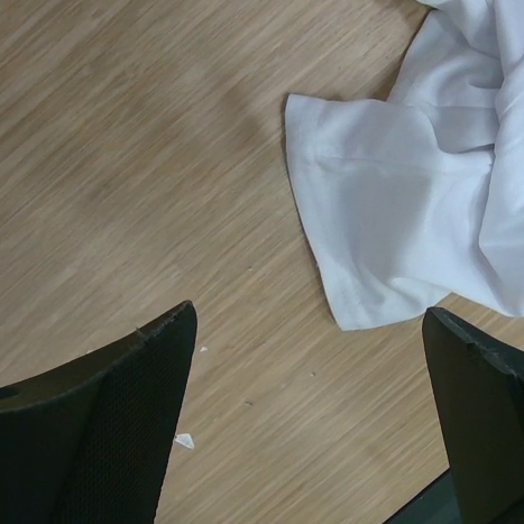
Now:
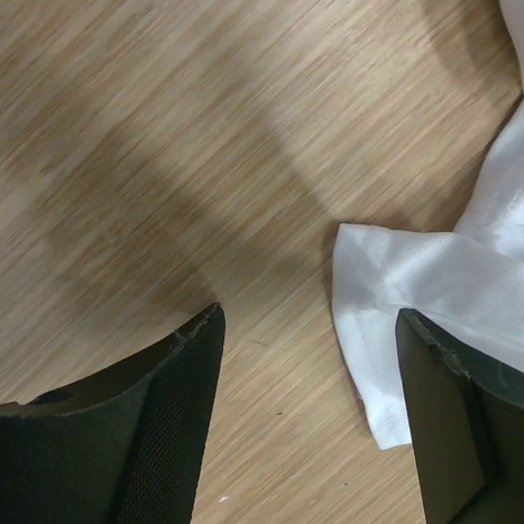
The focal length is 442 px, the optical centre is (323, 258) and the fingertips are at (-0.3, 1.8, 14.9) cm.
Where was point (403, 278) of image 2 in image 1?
[335, 134]
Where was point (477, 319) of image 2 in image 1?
[383, 154]
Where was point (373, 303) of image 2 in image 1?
[315, 158]
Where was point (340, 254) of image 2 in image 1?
[289, 115]
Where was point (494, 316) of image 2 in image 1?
[395, 151]
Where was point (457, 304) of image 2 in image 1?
[370, 147]
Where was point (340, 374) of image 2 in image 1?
[300, 241]
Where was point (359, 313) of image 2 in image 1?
[308, 170]
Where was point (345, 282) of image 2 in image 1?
[293, 138]
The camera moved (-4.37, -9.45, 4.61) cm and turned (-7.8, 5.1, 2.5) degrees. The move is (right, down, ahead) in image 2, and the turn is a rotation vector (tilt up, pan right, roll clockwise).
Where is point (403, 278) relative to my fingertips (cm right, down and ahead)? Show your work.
Match in image 1: (335, 134)
Lens distortion: small
Without the rotation = (335, 134) rotated by (7.8, -5.1, -2.5) degrees = (288, 66)
Disparity in y = 66 - 278 = -212 px
Pixels from centre = 66 - 258 = -192 px
Depth = (focal length × move down - pixels from centre × move ahead) / disparity = (442 × (-9.45) - (-192) × 4.61) / (-212) = (-4176.9 - (-885.12)) / (-212) = -3291.78 / (-212) = 15.5 cm
Right of the camera = (x - centre x) × depth / focal length = (403 - 323) × 15.5 / 442 = 2.8 cm
Down from the camera = (y - centre y) × depth / focal length = (278 - 258) × 15.5 / 442 = 0.7 cm
Offset = (right, down, depth) - fingertips = (2.8, 0.7, 15.5) - (-0.3, 1.8, 14.9) = (3.1, -1.1, 0.6) cm
Between the fingers? maybe
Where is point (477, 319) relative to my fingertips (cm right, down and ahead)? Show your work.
Match in image 1: (383, 154)
Lens distortion: small
Without the rotation = (383, 154) rotated by (7.8, -5.1, -2.5) degrees = (339, 87)
Disparity in y = 87 - 319 = -232 px
Pixels from centre = 87 - 258 = -171 px
Depth = (focal length × move down - pixels from centre × move ahead) / disparity = (442 × (-9.45) - (-171) × 4.61) / (-232) = (-4176.9 - (-788.31)) / (-232) = -3388.59 / (-232) = 14.6 cm
Right of the camera = (x - centre x) × depth / focal length = (477 - 323) × 14.6 / 442 = 5.1 cm
Down from the camera = (y - centre y) × depth / focal length = (319 - 258) × 14.6 / 442 = 2.0 cm
Offset = (right, down, depth) - fingertips = (5.1, 2.0, 14.6) - (-0.3, 1.8, 14.9) = (5.4, 0.2, -0.3) cm
Between the fingers? no
